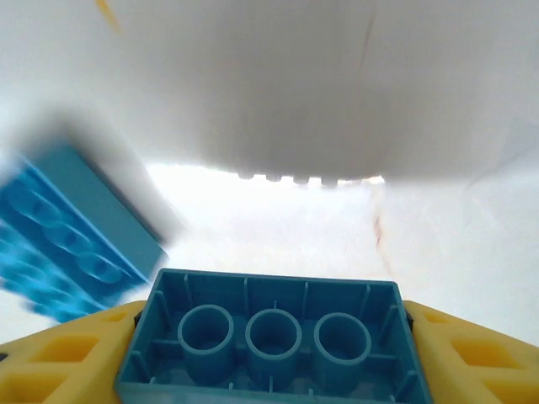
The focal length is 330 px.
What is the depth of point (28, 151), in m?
0.133
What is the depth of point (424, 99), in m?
0.111
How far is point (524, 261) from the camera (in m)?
0.140
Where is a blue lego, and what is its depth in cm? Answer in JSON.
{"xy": [238, 358], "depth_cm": 7.6}
